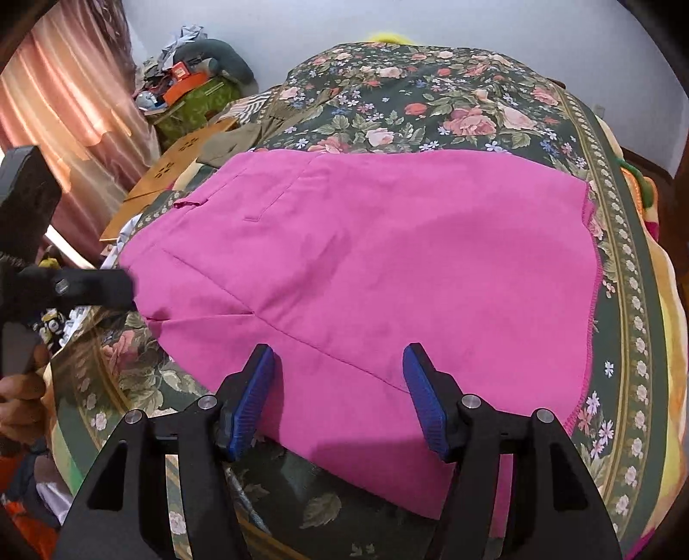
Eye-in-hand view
**how far away is the wooden board @ (172, 172) from the spot at pixel (430, 347)**
~78.4 centimetres.

**Check whether the distance from the camera to the wooden board @ (172, 172) exceeds 30 centimetres. Return a boolean.**
True

**Is the spot at pixel (215, 114) nearer to the camera than the spot at pixel (430, 347), or the other way round?**
The spot at pixel (430, 347).

**What's the spatial distance between the spot at pixel (245, 371) and the spot at pixel (429, 486)?**
~8.2 centimetres.

**Next: the spot at pixel (339, 129) or the spot at pixel (429, 486), which is closer to the camera?**
The spot at pixel (429, 486).

